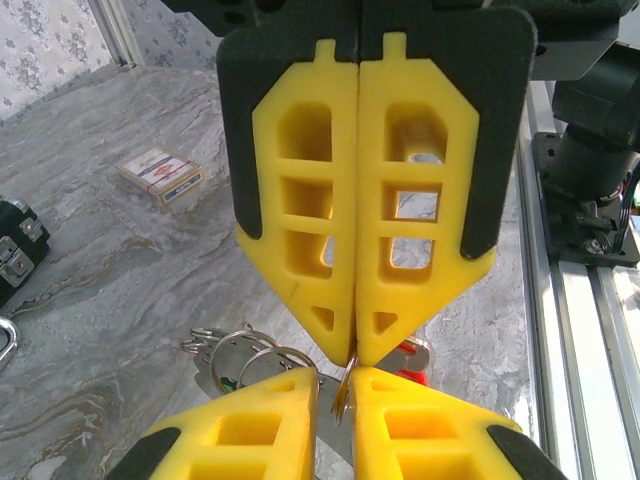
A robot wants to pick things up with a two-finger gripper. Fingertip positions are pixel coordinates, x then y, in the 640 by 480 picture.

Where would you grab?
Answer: [[147, 207], [214, 173]]

